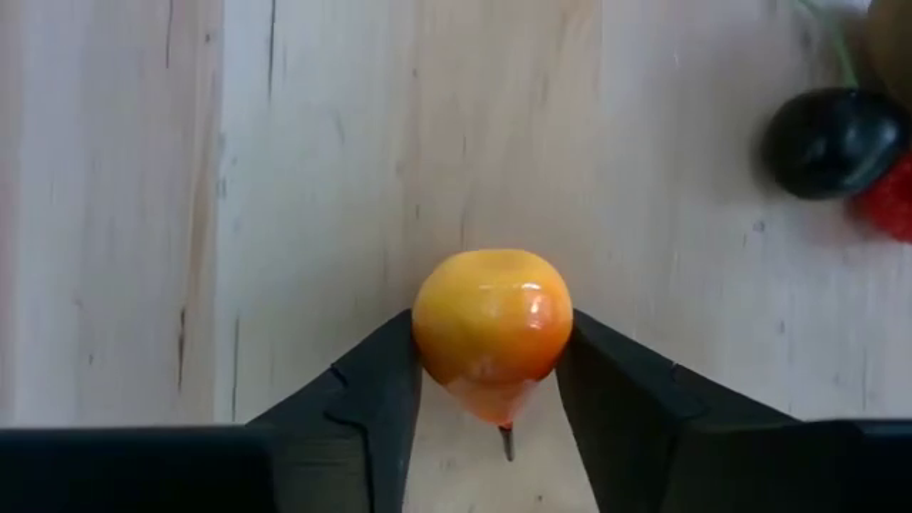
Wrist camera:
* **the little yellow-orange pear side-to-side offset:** Left by 0.1 inches
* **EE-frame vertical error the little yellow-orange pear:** Up by 0.5 inches
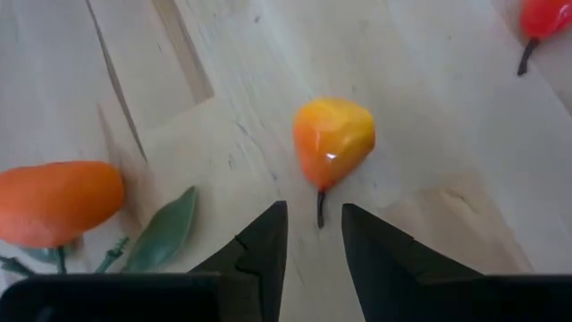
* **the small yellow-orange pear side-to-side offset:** Right by 0.2 inches
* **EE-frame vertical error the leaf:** Down by 0.7 inches
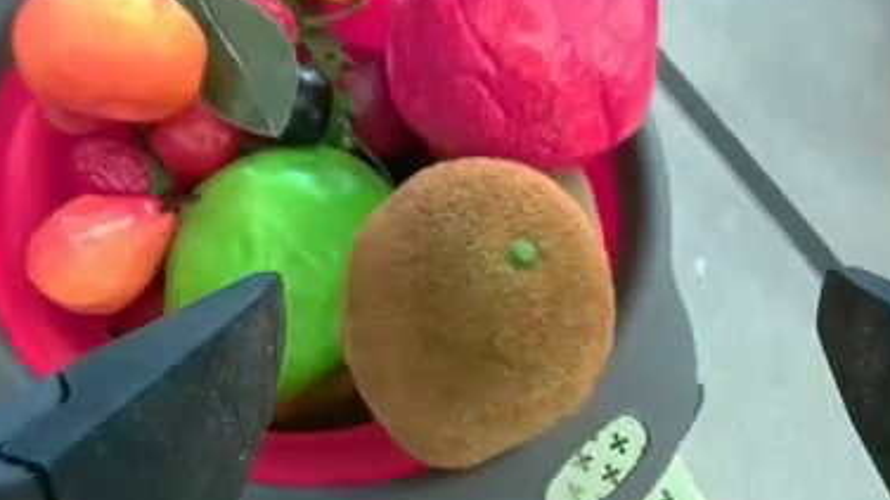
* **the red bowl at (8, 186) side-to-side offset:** Left by 5.4 inches
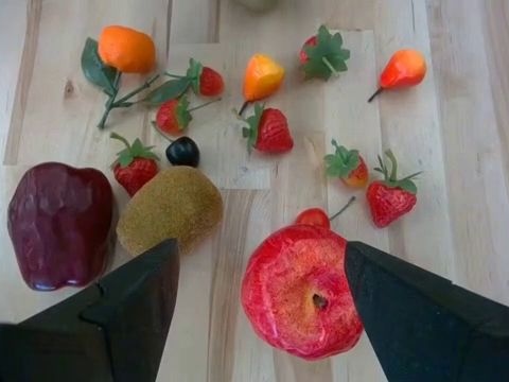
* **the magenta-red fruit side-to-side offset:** Right by 1.1 inches
